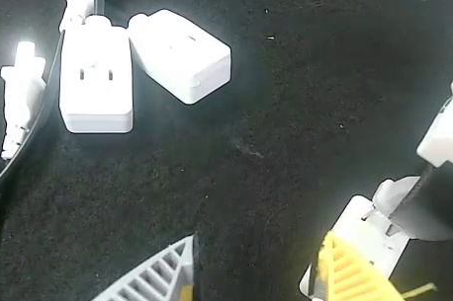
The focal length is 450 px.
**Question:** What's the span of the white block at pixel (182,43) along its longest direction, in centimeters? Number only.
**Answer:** 5.9

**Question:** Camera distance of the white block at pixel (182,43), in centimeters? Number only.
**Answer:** 22.1

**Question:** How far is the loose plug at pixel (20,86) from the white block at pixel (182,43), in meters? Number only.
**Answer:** 0.077

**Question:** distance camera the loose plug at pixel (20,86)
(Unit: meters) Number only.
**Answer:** 0.202

